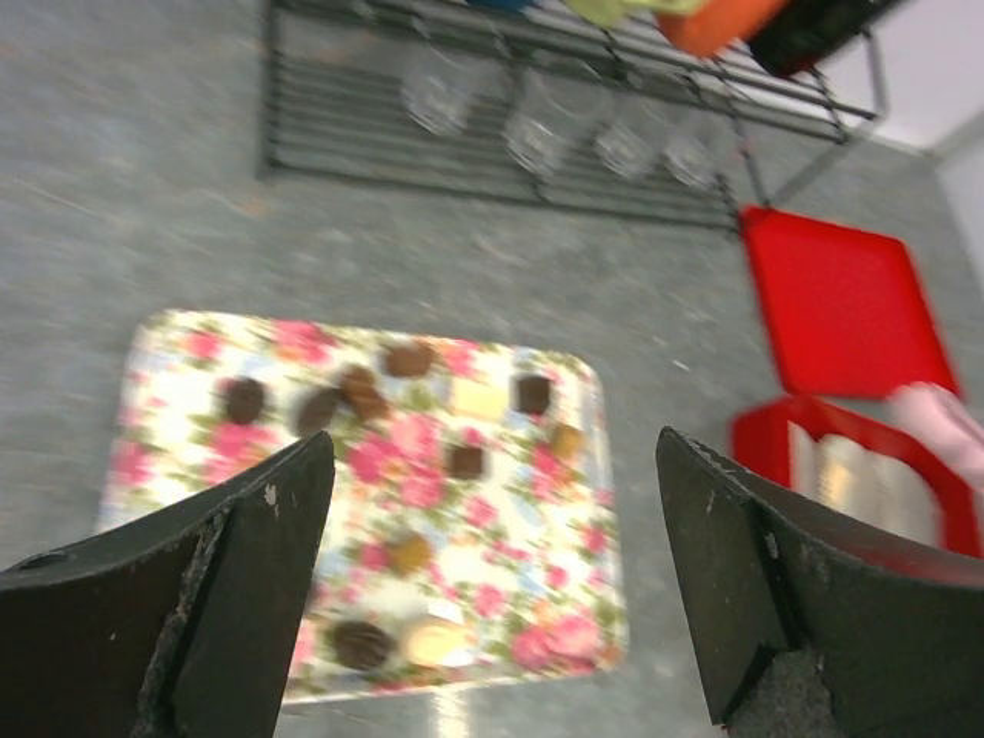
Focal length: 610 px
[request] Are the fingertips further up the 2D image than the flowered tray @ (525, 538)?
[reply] Yes.
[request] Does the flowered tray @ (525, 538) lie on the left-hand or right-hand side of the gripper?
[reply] With respect to the fingers, the flowered tray is located on the right.
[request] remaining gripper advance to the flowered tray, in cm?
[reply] The forward offset of the flowered tray from the gripper's fingertips along the tool axis is 8.5 centimetres.
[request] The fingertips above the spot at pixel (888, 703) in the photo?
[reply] Yes.
